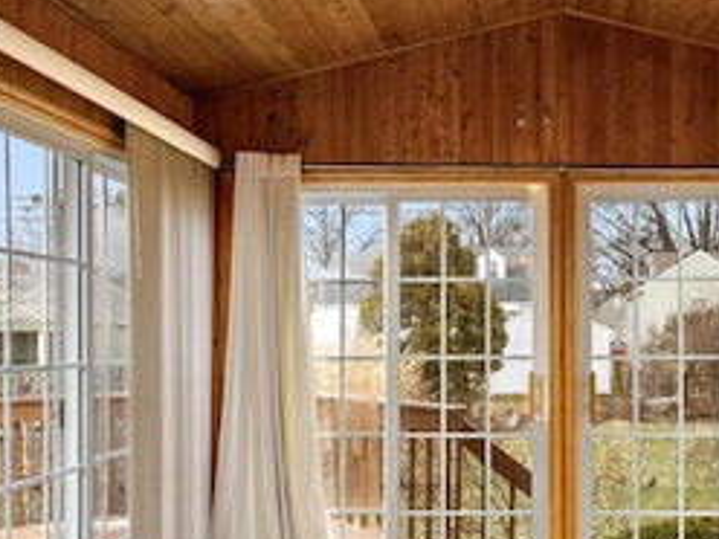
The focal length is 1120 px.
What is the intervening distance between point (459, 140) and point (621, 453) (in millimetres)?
1677

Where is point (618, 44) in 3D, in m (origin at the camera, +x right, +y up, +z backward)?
(1.22, 1.05, -5.20)

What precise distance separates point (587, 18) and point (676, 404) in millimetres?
1870

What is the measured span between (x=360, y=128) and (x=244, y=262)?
826 millimetres

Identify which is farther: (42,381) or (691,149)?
(691,149)

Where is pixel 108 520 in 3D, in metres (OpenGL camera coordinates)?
(-0.96, -0.98, -4.53)

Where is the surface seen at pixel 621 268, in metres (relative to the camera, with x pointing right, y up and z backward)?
(1.26, 0.01, -5.27)

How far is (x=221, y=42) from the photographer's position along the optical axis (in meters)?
4.84

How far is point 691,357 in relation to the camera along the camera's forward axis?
17.1ft

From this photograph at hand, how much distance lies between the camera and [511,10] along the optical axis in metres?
5.07

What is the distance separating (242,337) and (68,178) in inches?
49.3

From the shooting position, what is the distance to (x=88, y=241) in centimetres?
442

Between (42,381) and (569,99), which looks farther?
(569,99)

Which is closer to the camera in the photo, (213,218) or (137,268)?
(137,268)

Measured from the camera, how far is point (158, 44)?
188 inches

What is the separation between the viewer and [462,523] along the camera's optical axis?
5351mm

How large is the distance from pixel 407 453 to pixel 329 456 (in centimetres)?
38

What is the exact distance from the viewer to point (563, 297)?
520 centimetres

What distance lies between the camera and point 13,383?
3879 millimetres

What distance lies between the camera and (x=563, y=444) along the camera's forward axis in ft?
16.9

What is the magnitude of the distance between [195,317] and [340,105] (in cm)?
119
